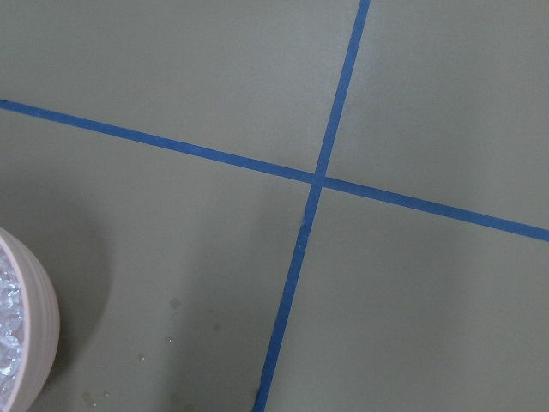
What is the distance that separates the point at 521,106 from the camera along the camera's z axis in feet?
1.216

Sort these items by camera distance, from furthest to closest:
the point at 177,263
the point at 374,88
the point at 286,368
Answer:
1. the point at 374,88
2. the point at 177,263
3. the point at 286,368

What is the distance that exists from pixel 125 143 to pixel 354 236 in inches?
9.31

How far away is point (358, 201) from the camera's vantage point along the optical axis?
36.1 cm

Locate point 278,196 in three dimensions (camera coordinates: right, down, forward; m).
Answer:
(0.003, -0.007, 0.367)

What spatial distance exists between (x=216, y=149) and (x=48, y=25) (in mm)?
236

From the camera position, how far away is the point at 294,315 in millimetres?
344

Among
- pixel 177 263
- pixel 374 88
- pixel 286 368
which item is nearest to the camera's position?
pixel 286 368

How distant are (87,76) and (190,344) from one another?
28.6 cm

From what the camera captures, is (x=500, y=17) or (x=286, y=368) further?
(x=500, y=17)

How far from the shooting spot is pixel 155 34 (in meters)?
0.411

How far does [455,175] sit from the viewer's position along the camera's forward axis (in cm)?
36.1

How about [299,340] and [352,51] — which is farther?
[352,51]

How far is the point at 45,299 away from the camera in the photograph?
289 mm

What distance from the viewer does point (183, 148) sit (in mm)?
382

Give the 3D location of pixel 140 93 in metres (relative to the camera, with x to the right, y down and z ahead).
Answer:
(-0.136, -0.111, 0.398)

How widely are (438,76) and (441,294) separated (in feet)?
0.673

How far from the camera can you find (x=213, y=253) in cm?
36.0

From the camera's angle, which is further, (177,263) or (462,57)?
(462,57)

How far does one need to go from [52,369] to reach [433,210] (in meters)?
0.365

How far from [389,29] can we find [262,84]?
13.8 cm

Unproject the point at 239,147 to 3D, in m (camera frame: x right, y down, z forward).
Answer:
(-0.034, -0.055, 0.379)

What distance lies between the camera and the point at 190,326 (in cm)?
34.8
